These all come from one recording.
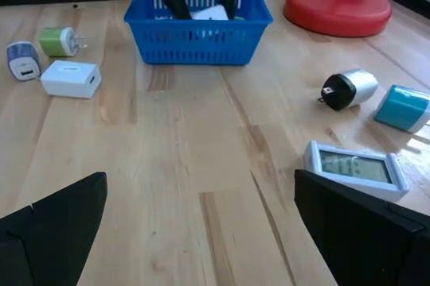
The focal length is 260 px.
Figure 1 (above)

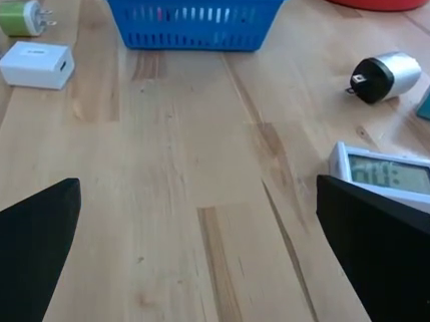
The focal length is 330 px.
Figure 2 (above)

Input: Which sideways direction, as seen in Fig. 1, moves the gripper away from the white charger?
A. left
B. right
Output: B.
